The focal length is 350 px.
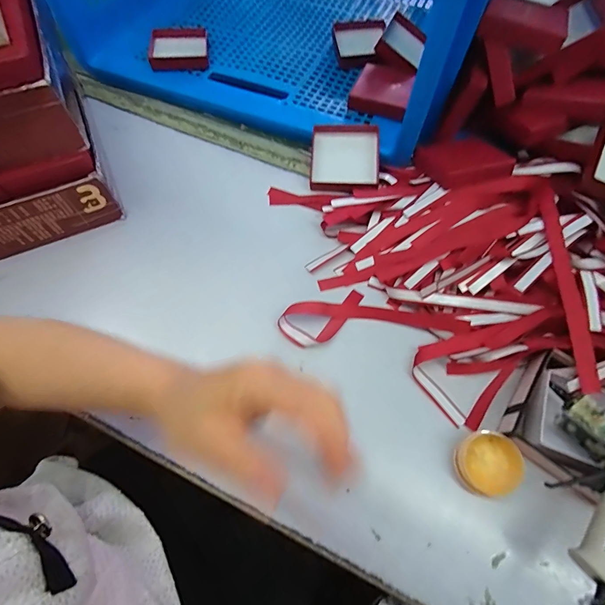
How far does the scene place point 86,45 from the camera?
0.565 metres

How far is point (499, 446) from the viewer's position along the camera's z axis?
1.063 feet

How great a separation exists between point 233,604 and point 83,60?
2.602 feet

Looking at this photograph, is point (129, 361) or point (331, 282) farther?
point (331, 282)

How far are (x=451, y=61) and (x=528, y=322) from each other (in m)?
0.299

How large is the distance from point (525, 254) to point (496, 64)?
8.73 inches

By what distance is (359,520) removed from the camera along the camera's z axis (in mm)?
315

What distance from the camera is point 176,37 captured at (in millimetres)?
594

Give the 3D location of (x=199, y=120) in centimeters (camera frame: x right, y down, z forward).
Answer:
(-16.2, -28.6, 54.9)

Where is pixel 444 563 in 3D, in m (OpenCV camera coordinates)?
(0.123, 0.226, 0.303)

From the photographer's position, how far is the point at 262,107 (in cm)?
54.5

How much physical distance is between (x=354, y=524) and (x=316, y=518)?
34 mm

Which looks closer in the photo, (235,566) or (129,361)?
(129,361)

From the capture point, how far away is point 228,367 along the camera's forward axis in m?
0.197

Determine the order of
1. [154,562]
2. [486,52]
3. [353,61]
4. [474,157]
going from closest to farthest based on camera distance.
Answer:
[154,562] → [486,52] → [474,157] → [353,61]

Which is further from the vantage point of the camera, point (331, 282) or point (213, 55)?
point (213, 55)

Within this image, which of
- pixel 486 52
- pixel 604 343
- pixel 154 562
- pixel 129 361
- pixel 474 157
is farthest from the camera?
pixel 474 157

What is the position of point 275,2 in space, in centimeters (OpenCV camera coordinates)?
(-5.2, -57.8, 67.4)

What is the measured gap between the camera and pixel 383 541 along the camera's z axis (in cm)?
30.8

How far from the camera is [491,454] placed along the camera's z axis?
32.3 centimetres

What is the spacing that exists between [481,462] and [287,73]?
24.18 inches

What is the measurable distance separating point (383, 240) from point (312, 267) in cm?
9.3

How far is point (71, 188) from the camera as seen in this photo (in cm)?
39.4
